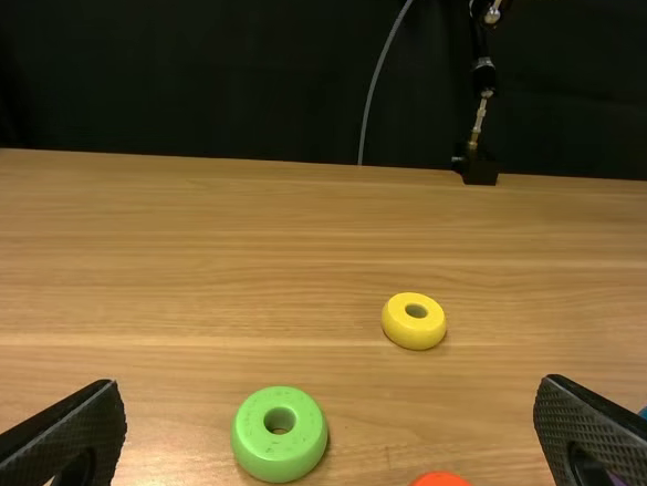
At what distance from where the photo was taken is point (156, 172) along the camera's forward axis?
548mm

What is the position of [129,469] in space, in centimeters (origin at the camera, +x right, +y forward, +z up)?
(-10.2, 22.4, -11.9)

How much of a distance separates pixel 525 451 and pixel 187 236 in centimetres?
33.2

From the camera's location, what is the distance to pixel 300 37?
603 mm

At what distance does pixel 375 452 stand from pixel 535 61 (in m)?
0.65

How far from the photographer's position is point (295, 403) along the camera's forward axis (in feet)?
0.80

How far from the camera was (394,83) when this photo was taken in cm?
64.7

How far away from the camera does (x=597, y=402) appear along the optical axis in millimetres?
70

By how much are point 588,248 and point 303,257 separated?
314 millimetres

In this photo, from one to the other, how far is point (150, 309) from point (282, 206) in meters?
0.21

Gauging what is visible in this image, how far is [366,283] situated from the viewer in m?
0.38

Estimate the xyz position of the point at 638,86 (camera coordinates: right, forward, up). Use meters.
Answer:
(0.504, 0.689, 0.250)

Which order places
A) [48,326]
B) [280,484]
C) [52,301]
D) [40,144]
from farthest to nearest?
[40,144] > [52,301] > [48,326] > [280,484]

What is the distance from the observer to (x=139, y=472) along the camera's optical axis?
22.3 centimetres

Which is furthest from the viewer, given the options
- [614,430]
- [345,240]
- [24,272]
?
[345,240]

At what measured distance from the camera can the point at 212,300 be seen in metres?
0.35

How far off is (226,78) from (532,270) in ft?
1.57

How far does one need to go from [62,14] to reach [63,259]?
395mm

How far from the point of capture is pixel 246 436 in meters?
0.22

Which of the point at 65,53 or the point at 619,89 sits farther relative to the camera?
the point at 619,89

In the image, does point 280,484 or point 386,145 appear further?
point 386,145

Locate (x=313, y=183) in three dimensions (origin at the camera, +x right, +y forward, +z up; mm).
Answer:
(-13, 558, 77)
